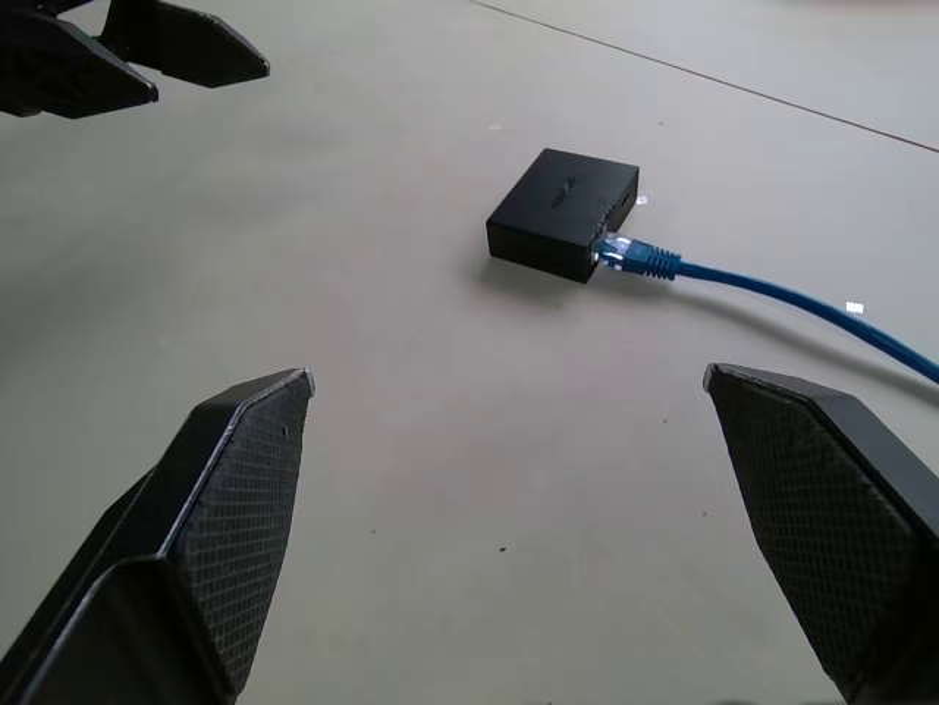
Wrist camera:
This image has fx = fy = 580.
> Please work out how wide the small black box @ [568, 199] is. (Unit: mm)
47 mm
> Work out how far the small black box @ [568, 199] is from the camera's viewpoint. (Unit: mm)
235 mm
